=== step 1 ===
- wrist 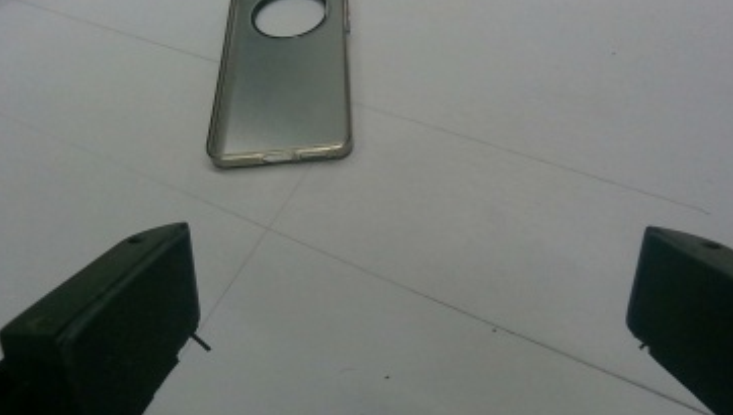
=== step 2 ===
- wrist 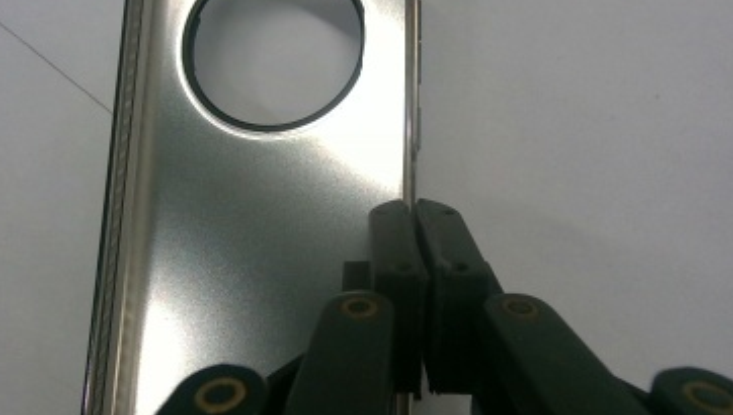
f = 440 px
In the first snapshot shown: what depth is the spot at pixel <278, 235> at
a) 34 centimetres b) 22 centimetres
b) 22 centimetres
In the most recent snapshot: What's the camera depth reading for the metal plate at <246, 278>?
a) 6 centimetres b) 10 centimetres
b) 10 centimetres
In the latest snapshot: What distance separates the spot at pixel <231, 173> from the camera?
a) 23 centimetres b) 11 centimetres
b) 11 centimetres
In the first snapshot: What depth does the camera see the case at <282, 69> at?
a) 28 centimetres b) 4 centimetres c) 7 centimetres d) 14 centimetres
a) 28 centimetres
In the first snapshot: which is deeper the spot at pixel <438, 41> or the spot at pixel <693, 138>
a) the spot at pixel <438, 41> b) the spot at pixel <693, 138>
a) the spot at pixel <438, 41>
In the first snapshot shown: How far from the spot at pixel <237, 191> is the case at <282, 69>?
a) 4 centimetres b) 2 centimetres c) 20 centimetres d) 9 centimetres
d) 9 centimetres
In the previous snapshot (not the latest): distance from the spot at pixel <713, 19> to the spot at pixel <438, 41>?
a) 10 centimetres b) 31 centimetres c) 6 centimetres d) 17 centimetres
d) 17 centimetres
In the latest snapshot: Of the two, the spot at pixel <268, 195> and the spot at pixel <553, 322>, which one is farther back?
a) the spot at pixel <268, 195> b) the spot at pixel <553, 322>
a) the spot at pixel <268, 195>
